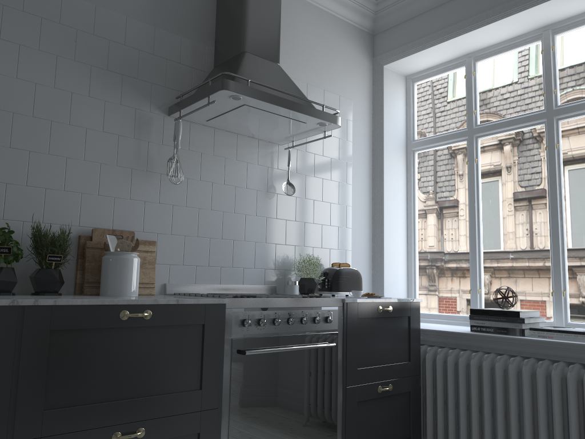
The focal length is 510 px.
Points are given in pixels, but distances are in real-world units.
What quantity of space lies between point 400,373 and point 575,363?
96cm

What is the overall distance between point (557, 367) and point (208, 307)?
1855mm

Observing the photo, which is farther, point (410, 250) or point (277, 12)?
point (410, 250)

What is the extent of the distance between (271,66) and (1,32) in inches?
53.8

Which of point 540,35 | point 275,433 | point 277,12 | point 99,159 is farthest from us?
point 540,35

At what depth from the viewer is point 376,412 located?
2.92 metres

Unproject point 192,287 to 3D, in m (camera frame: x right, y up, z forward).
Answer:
(-0.57, -0.39, 2.87)

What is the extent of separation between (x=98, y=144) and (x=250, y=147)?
3.19 feet

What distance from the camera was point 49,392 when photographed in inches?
70.8

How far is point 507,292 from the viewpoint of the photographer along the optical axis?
3.15m

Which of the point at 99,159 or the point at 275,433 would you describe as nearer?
the point at 275,433

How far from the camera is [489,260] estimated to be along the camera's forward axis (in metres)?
3.60

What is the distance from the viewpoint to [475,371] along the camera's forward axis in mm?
2977

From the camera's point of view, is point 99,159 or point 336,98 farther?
point 336,98

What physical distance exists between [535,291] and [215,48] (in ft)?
8.48

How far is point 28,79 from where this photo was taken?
241 centimetres

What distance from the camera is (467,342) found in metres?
3.14

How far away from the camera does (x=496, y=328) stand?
3.06m

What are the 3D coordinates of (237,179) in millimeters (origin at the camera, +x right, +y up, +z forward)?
(-340, 251, 3158)

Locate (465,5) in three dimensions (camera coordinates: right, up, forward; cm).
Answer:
(121, 150, 355)

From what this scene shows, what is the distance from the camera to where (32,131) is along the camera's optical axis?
7.87 feet

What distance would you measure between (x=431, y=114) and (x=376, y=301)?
6.09ft

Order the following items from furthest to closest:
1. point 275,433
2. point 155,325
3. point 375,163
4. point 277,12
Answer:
point 375,163
point 277,12
point 275,433
point 155,325
